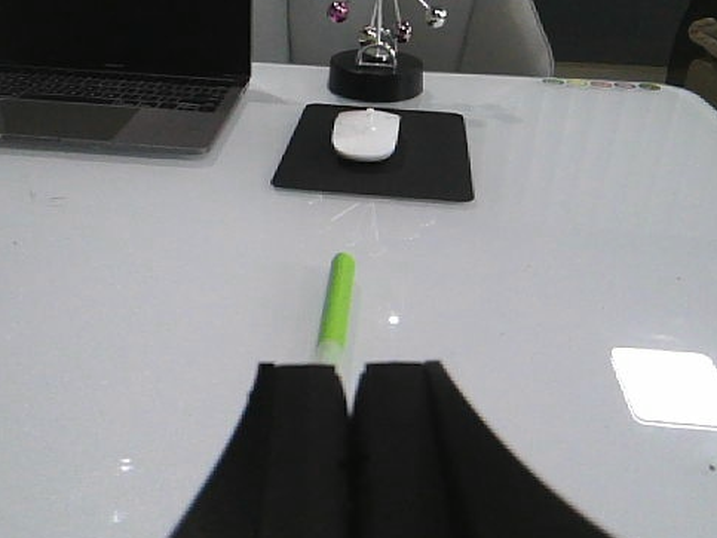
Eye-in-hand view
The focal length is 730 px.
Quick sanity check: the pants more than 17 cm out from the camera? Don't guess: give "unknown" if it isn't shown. unknown
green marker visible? yes
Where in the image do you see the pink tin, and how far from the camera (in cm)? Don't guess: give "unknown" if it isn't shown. unknown
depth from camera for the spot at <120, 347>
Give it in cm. 40.0 cm
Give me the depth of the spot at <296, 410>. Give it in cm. 10.4 cm
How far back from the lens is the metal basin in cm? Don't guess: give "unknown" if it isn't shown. unknown
